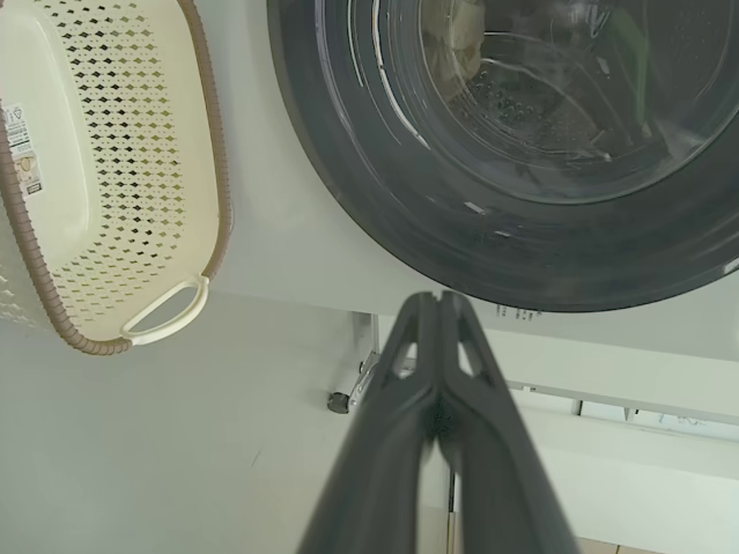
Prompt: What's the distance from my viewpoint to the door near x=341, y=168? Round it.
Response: 47 centimeters

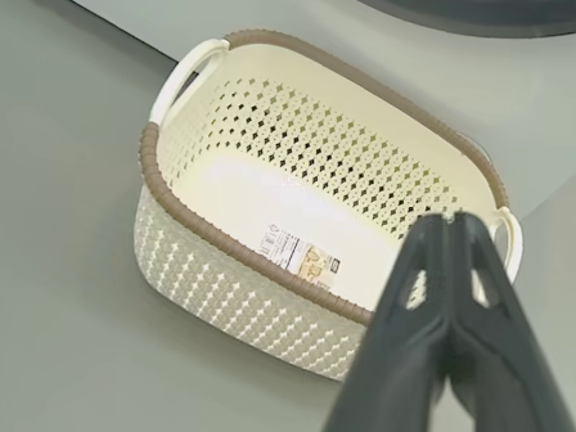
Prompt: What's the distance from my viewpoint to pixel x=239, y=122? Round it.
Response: 58 centimeters

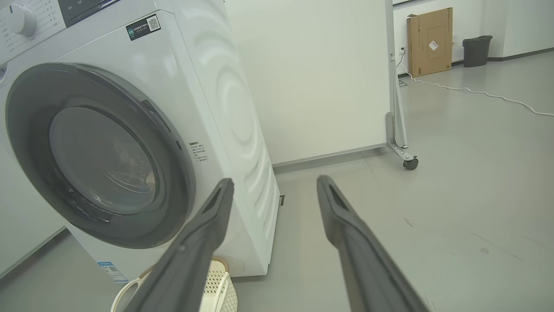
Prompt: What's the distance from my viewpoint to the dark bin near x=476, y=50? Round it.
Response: 253 centimeters

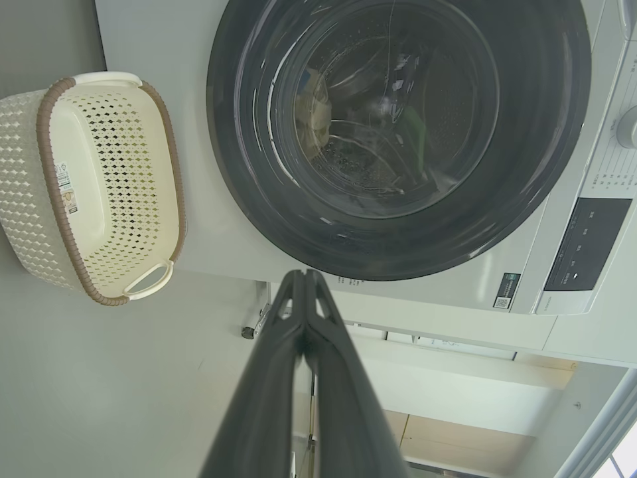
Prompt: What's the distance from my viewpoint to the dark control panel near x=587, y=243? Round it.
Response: 46 centimeters

